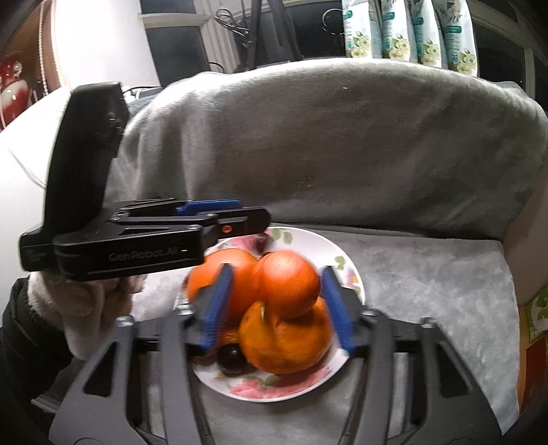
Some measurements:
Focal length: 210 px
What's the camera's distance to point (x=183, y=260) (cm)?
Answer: 8.9
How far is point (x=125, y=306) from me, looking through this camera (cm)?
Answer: 11.7
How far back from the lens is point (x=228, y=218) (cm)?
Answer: 13.8
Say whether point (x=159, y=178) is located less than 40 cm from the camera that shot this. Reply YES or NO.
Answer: YES
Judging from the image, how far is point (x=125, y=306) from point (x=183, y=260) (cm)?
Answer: 8.9
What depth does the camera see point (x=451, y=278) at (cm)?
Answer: 16.0
